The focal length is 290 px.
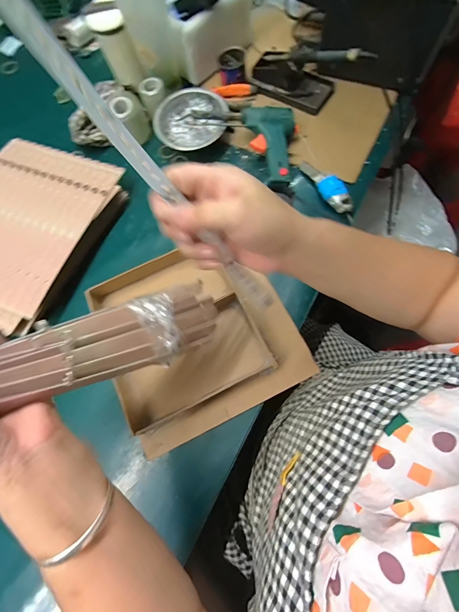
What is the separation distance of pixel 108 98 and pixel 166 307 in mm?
452

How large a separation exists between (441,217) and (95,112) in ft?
2.43

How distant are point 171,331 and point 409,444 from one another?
21.6 centimetres

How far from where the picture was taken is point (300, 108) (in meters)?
0.54

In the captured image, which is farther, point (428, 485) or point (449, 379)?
point (449, 379)

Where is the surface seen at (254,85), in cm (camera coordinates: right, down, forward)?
(4.7, -42.1, 56.1)

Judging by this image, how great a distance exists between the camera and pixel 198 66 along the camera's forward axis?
54.6 cm

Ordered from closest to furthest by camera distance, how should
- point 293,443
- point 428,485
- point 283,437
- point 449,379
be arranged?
point 428,485
point 449,379
point 293,443
point 283,437

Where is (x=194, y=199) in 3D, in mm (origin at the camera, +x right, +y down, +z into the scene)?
(-29, -87, 240)

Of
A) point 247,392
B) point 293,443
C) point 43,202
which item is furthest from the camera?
point 43,202

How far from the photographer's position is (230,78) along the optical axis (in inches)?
21.66

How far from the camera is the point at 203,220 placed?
0.21 m

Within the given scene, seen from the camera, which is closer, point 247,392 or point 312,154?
point 247,392

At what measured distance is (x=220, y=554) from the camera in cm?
45.3

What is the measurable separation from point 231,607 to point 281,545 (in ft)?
1.03

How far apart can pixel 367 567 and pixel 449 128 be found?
4.095 ft

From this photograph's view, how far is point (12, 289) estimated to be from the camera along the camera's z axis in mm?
434

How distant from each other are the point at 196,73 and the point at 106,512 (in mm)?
686

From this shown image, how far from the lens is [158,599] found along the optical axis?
9.24 inches

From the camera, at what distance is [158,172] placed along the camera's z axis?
21.6 cm

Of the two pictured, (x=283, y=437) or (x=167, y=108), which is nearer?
(x=283, y=437)

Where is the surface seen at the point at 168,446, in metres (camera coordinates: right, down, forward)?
(-0.081, 0.188, 0.394)

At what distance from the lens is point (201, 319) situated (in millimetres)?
324
